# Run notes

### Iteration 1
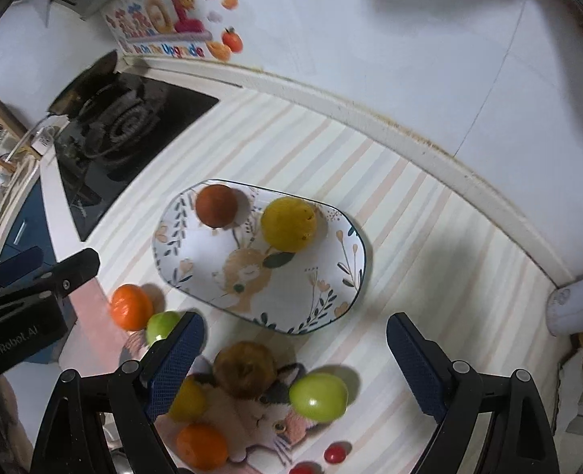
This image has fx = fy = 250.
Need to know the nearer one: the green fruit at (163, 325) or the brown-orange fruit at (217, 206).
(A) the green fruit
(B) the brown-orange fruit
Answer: A
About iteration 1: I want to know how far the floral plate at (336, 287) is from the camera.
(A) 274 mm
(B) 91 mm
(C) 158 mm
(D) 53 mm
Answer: A

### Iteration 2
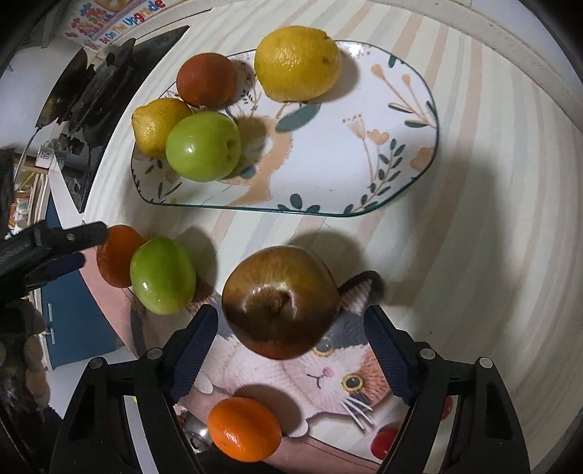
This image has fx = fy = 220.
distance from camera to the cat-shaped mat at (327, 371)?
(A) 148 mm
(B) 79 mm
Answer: A

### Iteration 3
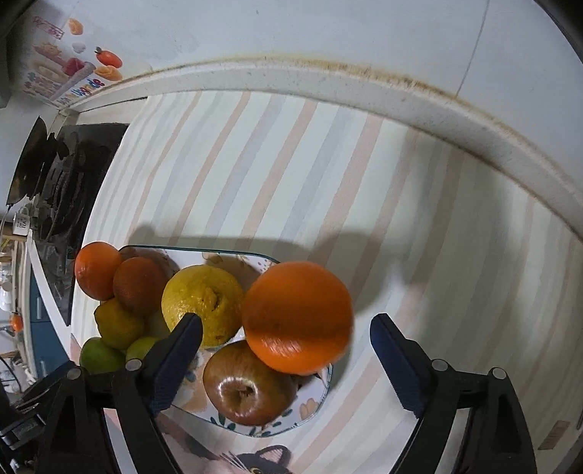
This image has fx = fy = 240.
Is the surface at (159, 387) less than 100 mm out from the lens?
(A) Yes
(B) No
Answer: A
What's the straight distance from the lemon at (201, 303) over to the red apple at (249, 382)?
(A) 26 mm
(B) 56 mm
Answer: B
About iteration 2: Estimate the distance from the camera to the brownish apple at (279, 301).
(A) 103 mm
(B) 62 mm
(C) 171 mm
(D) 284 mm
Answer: A
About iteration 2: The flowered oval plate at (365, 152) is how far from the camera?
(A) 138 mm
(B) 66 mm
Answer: A
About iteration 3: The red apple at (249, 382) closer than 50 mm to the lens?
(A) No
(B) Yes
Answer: A
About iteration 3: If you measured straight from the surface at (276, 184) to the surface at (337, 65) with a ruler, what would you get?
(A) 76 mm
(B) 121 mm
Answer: B
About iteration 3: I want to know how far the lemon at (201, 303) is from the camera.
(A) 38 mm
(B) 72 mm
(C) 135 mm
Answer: C
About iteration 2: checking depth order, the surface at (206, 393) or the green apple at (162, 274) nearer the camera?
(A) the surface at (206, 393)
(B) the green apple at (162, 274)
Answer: B
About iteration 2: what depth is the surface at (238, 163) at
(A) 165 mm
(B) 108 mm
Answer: A
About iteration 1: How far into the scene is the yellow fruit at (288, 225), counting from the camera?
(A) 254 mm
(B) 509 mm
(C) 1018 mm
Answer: A
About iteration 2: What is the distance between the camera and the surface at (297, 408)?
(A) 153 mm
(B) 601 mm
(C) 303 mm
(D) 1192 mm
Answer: A
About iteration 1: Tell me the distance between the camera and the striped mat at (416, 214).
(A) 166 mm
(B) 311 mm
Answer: B
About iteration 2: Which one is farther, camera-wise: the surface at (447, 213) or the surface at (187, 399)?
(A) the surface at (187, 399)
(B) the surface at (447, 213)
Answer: A
